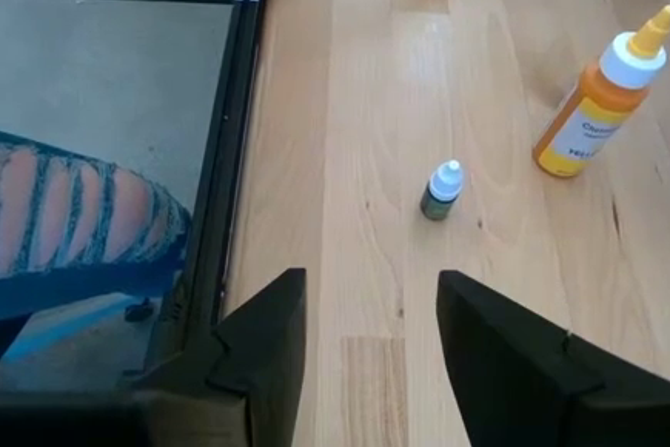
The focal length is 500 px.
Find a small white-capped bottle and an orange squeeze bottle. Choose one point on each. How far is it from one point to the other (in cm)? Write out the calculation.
Small white-capped bottle: pixel (439, 190), depth ~ 28.2 cm
Orange squeeze bottle: pixel (601, 99), depth ~ 26.7 cm
Gap across the image ~ 9.7 cm
Depth gap = 28.2 - 26.7 = 1.5 cm
Distance = sqrt(gap across the image**2 + depth gap**2) = sqrt(9.7**2 + 1.5**2) = 9.8 cm
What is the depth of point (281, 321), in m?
0.078
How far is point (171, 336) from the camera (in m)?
0.231
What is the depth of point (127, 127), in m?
1.315
